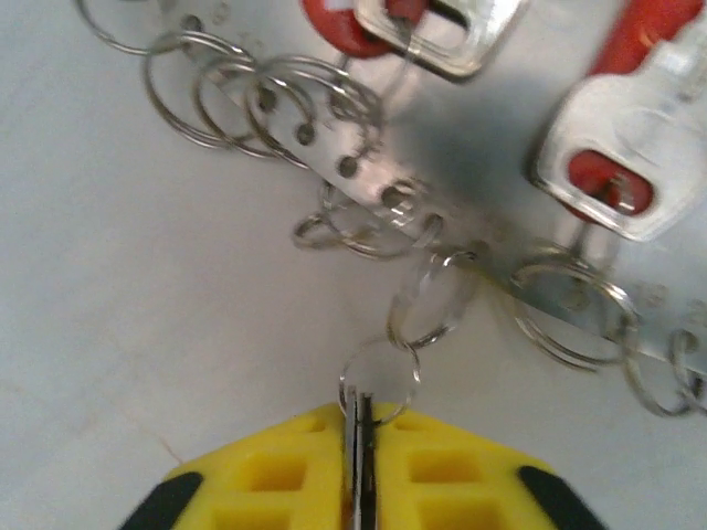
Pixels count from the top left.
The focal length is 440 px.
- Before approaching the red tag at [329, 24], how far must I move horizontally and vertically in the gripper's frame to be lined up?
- Left by 0.006 metres / up by 0.077 metres
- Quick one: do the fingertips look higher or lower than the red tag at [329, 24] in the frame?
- Lower
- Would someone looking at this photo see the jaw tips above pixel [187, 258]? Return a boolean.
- False
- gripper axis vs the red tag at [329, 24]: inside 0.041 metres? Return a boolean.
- False
